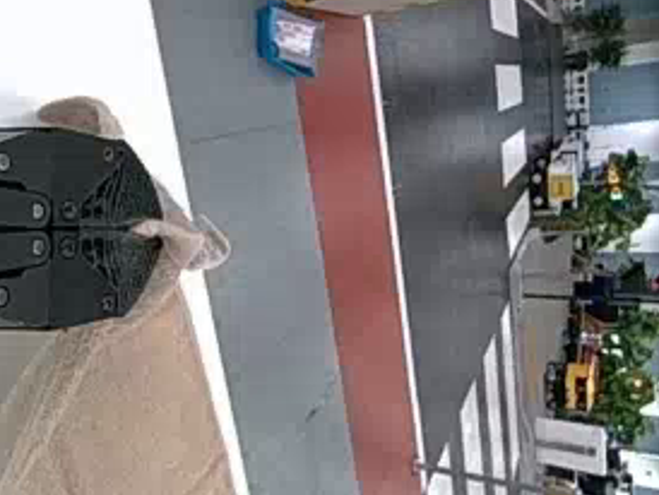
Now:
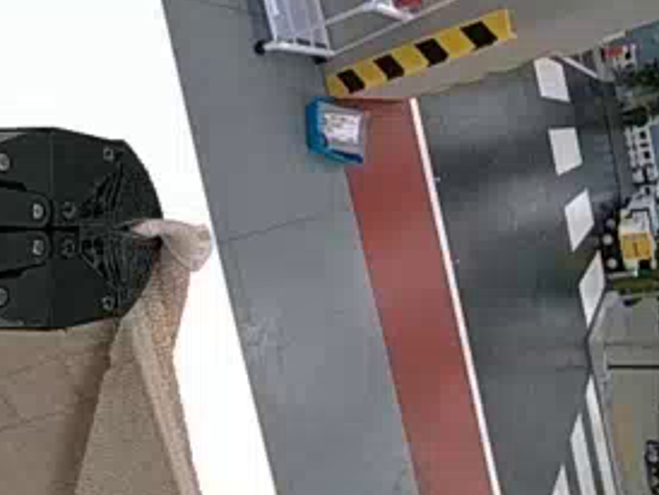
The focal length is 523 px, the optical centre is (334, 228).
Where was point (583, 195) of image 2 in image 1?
[519, 134]
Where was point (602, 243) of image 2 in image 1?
[531, 182]
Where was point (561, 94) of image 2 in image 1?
[511, 29]
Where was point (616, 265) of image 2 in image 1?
[542, 203]
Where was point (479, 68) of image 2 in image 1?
out of view
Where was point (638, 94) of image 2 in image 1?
[582, 39]
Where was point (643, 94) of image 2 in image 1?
[586, 39]
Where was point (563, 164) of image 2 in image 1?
[505, 101]
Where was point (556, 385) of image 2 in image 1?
[477, 310]
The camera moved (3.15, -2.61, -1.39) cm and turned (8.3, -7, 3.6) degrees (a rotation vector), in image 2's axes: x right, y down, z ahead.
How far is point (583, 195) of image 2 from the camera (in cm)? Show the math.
In image 1: (519, 134)
Lens distortion: small
With the camera's turn undone = (519, 134) rotated by (-8.3, 7, -3.6) degrees = (586, 194)
Parallax in x = 586 − 583 = 3 px, too small to triangulate
Depth ≈ 735.2 cm
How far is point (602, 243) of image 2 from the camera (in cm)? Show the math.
In image 1: (531, 182)
Lens distortion: small
With the camera's turn undone = (531, 182) rotated by (-8.3, 7, -3.6) degrees = (606, 243)
Parallax in x = 606 − 602 = 4 px, too small to triangulate
Depth ≈ 802.3 cm
